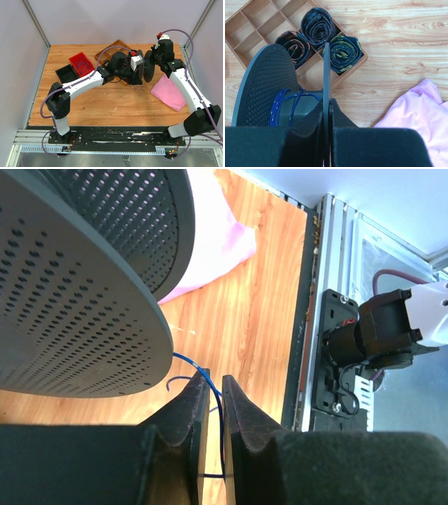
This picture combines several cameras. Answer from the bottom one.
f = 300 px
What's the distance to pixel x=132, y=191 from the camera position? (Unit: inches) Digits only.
4.9
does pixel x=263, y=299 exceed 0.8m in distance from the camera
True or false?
false
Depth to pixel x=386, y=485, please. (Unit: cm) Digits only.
3.1
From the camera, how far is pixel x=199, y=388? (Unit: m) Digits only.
0.115
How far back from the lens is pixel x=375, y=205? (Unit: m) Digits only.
0.589
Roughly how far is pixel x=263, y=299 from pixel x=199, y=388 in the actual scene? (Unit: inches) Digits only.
13.6
